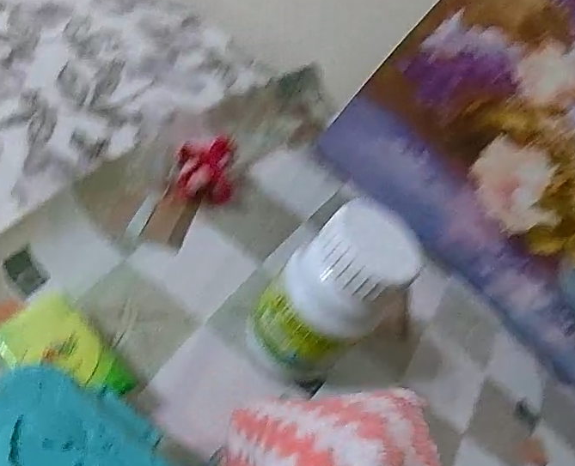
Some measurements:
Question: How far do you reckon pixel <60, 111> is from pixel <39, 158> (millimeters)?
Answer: 57 mm

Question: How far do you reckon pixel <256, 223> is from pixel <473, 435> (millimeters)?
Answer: 218 mm

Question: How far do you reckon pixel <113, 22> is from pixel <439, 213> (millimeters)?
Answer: 365 mm

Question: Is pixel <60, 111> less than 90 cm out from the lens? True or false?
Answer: True

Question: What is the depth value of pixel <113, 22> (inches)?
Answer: 19.0 in

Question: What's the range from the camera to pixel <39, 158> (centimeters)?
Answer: 32.9 cm

